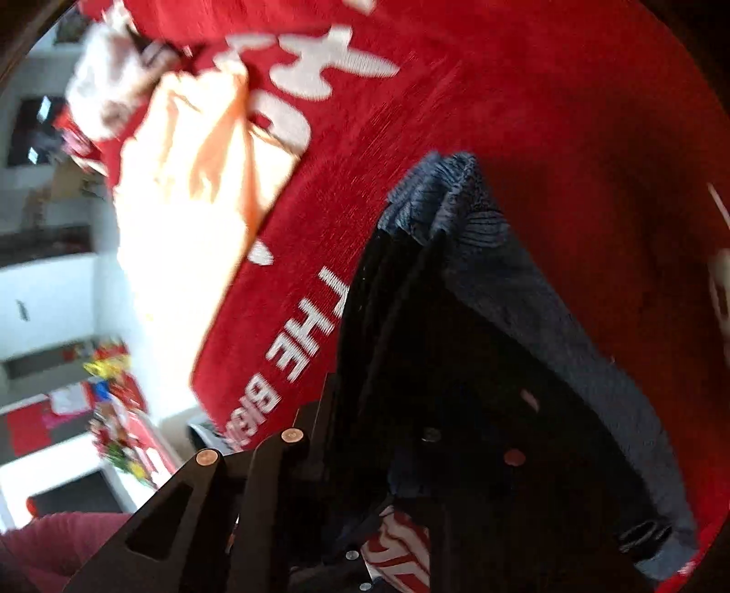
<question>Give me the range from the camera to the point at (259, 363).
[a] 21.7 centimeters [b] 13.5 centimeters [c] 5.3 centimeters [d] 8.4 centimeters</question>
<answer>a</answer>
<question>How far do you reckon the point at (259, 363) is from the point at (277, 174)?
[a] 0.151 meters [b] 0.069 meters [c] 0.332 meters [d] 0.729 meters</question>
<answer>a</answer>
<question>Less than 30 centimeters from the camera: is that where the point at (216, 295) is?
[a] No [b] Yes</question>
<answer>b</answer>
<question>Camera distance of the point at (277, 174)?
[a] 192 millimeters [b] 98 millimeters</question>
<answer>a</answer>
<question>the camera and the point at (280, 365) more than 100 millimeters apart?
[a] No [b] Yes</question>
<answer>b</answer>
